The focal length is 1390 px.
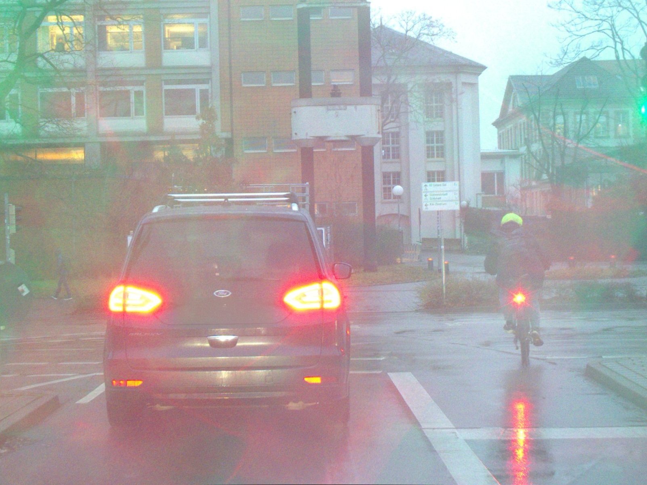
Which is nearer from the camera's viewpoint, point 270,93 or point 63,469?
point 63,469

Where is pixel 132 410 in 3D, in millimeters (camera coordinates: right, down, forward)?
(-1317, 1145, 9532)

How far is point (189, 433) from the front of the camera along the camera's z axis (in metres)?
9.55

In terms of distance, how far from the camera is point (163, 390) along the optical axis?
9.57m

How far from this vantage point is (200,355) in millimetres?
9558

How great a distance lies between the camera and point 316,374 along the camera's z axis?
958 centimetres

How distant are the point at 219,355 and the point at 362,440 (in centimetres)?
113

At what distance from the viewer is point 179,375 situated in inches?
375

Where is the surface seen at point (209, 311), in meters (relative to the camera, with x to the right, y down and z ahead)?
(-0.79, 0.48, 9.58)

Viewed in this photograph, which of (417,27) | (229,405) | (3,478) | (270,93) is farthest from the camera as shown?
(270,93)

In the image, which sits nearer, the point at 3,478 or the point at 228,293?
the point at 3,478

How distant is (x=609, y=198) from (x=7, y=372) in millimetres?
4720

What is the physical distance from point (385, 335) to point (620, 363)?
6.15ft

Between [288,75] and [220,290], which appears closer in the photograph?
[220,290]

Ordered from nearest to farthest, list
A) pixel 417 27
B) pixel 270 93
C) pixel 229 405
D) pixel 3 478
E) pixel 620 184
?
pixel 3 478, pixel 229 405, pixel 620 184, pixel 417 27, pixel 270 93

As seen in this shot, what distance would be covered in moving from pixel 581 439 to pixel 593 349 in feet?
2.23

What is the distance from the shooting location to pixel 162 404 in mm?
9502

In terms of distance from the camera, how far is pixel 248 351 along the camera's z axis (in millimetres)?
9527

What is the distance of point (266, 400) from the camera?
954 centimetres

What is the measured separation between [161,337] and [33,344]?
3.34 ft

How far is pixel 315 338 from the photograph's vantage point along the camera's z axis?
9.60 m

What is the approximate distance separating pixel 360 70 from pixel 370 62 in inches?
27.8

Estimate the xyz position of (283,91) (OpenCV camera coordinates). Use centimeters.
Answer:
(-221, -825, 7605)
